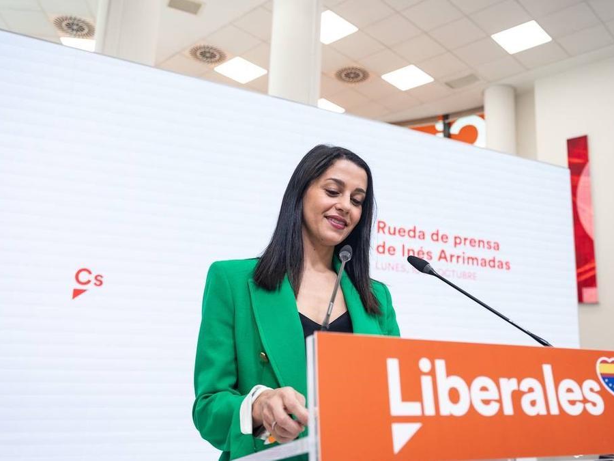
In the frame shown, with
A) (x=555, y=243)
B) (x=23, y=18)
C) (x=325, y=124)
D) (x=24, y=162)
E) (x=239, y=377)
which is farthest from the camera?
(x=23, y=18)

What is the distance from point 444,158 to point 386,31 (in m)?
2.88

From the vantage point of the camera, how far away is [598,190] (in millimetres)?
5179

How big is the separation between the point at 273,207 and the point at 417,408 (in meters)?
1.75

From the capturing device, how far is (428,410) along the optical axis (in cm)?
70

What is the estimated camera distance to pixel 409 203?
2.69m

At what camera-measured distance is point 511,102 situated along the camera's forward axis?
20.2ft

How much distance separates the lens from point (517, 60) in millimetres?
5581

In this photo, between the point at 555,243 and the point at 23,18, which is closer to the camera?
the point at 555,243

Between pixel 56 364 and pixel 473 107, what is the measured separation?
231 inches

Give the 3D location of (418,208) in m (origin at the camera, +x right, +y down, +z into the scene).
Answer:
(0.55, -0.11, 2.70)

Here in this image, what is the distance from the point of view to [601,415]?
846 millimetres

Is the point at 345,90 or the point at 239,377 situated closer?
the point at 239,377

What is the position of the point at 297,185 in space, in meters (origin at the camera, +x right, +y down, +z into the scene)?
(-0.02, -0.11, 1.30)

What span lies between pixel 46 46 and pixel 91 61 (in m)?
0.16

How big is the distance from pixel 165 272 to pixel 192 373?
1.33 ft

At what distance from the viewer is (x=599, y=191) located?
17.0ft

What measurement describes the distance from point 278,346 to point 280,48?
307 cm

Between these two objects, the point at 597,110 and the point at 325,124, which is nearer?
the point at 325,124

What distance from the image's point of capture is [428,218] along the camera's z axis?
2.72 metres

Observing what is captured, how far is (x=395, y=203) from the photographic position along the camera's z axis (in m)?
2.65

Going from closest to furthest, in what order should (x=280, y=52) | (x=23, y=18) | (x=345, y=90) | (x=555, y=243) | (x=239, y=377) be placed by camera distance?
(x=239, y=377)
(x=555, y=243)
(x=280, y=52)
(x=23, y=18)
(x=345, y=90)

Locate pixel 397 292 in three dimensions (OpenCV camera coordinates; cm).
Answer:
(42, 29, 257)
